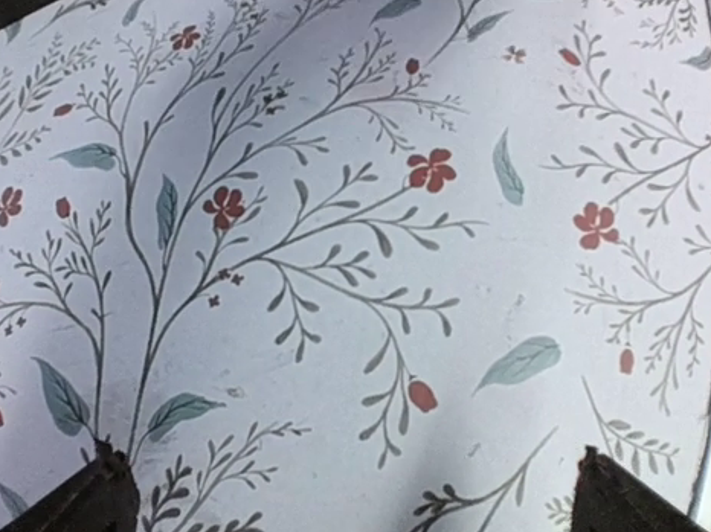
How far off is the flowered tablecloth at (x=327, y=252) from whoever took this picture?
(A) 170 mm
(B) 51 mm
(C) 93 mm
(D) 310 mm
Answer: A
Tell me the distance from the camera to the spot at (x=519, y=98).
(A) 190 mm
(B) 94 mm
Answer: A
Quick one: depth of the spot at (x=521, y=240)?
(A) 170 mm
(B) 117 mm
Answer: A
